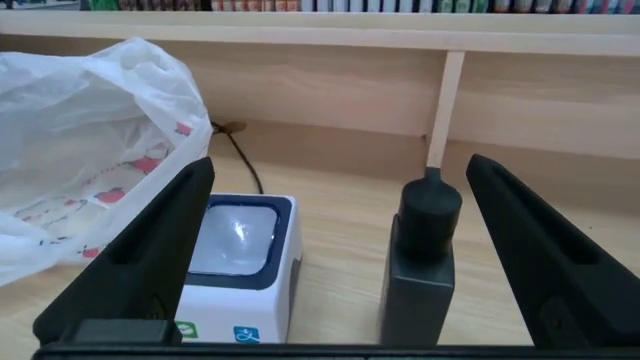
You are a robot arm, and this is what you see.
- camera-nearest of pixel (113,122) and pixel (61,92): Pixel (61,92)
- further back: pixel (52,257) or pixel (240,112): Pixel (240,112)
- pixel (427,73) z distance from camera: 47cm
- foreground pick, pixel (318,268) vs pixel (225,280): Pixel (225,280)
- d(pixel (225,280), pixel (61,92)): 40cm
